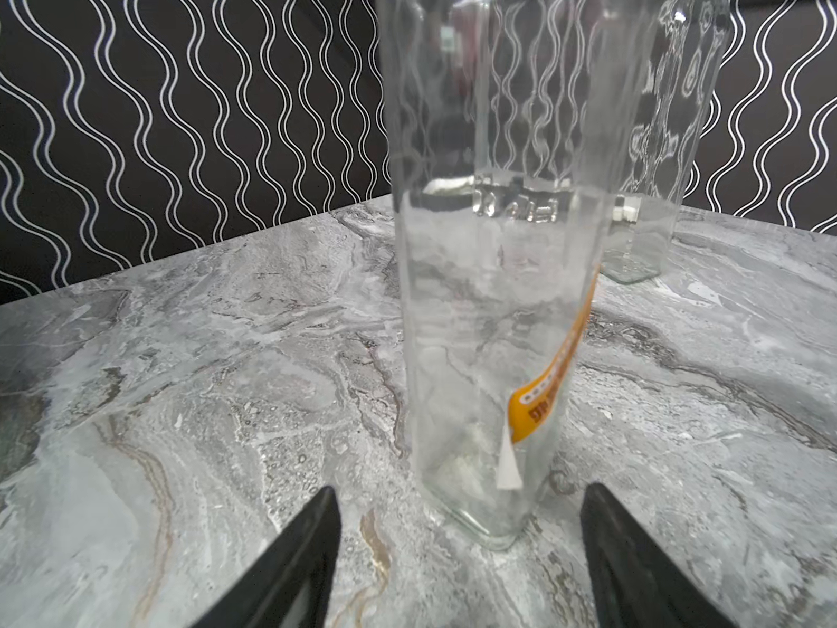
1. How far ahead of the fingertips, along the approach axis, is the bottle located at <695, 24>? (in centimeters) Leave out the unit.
22.9
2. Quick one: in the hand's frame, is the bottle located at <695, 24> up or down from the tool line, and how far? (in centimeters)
up: 13.9
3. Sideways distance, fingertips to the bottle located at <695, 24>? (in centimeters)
right: 15.3
